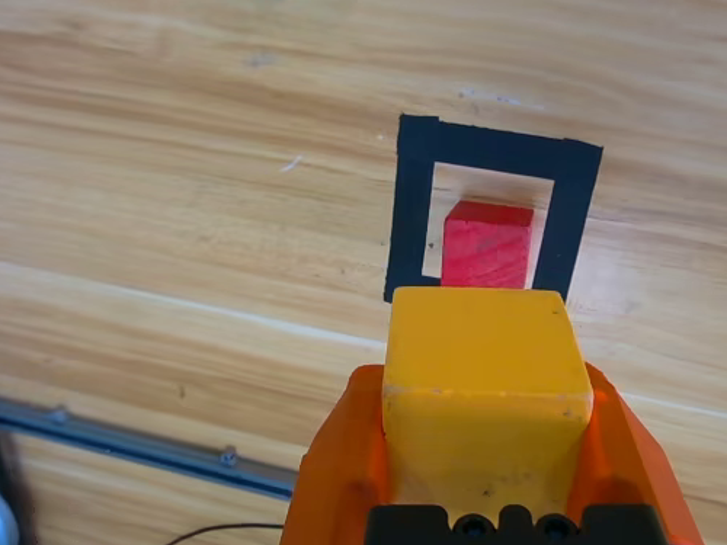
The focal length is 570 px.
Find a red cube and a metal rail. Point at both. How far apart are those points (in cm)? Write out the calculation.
Red cube: at (486, 244), depth ≈ 26.3 cm
Metal rail: at (131, 446), depth ≈ 40.3 cm
Difference across the image ≈ 27.1 cm
Depth difference = 40.3 - 26.3 = 14.0 cm
Total distance = sqrt(difference across the image^2 + depth difference^2) = sqrt(27.1^2 + 14.0^2) = 30.5 cm
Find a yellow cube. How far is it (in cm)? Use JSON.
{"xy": [484, 374], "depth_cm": 12.4}
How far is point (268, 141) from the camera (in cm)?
30.5
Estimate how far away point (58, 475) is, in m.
0.45
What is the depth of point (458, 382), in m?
0.12
